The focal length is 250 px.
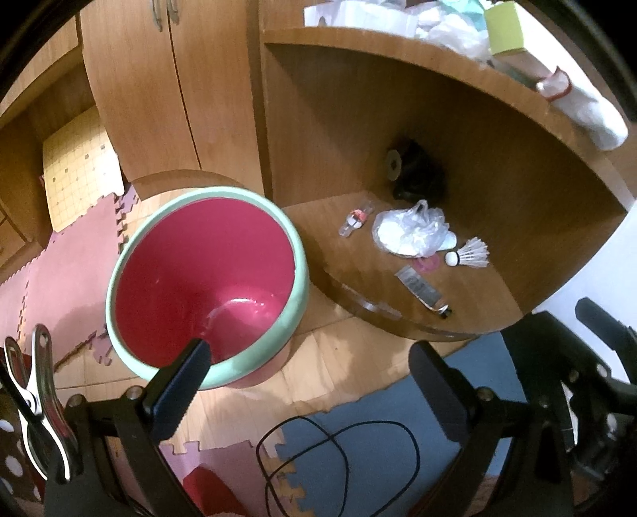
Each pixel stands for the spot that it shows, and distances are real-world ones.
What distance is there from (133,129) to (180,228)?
1.513 ft

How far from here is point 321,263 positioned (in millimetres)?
419

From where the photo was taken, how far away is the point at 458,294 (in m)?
0.389

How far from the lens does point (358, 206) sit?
490mm

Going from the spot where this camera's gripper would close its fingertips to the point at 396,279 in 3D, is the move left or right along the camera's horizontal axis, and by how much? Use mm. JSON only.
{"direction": "right", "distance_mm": 152}

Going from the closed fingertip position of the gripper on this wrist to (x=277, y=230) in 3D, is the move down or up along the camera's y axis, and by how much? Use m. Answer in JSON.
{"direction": "up", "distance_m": 0.088}

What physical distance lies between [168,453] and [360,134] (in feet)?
2.340

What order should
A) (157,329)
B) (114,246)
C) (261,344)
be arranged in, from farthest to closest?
1. (114,246)
2. (157,329)
3. (261,344)

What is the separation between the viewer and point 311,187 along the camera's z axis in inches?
18.27

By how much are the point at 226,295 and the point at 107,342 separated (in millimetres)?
344

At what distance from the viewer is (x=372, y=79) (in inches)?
11.87

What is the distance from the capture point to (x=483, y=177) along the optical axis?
0.376 metres

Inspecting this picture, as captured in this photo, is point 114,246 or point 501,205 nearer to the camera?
point 501,205

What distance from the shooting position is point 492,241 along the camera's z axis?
0.408 m

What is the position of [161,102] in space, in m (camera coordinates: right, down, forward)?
(-0.356, -0.414, 0.408)

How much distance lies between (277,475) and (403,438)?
0.243m

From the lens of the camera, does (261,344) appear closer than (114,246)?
Yes

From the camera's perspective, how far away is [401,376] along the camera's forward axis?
435 mm

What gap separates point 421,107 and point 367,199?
23.6 cm

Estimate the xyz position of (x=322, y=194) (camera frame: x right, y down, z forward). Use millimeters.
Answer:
(29, -162, 491)

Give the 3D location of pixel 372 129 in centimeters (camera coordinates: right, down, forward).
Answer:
(11.8, -26.7, 38.9)

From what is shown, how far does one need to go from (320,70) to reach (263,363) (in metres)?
0.386

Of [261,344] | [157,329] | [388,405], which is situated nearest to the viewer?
[261,344]

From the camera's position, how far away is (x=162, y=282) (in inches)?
13.28

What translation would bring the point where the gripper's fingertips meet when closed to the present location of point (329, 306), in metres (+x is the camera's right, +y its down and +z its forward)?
(0.045, 0.036, 0.385)

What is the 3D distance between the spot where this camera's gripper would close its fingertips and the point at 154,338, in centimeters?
27.4

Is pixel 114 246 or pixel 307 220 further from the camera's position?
pixel 114 246
